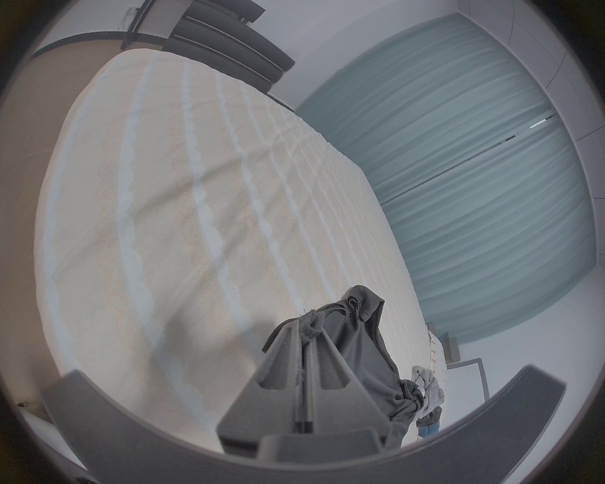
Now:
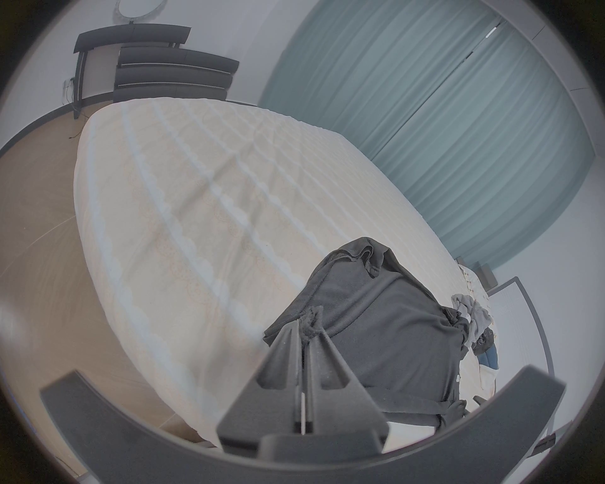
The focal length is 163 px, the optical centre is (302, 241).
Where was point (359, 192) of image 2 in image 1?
[360, 239]
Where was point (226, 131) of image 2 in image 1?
[246, 125]
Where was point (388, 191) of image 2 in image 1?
[387, 242]
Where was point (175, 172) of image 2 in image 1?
[160, 154]
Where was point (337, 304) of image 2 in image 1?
hidden
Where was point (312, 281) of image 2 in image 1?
hidden
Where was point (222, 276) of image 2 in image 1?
[163, 318]
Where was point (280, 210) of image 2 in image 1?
[266, 244]
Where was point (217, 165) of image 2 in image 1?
[215, 162]
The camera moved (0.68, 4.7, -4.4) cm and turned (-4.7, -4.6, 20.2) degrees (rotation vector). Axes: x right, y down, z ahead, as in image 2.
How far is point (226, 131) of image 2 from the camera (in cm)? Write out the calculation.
In image 1: (246, 125)
Lens distortion: too large to triangulate
Depth by eye ≈ 29.6 cm
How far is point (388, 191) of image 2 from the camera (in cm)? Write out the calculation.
In image 1: (387, 242)
Lens distortion: too large to triangulate
Depth by eye ≈ 80.5 cm
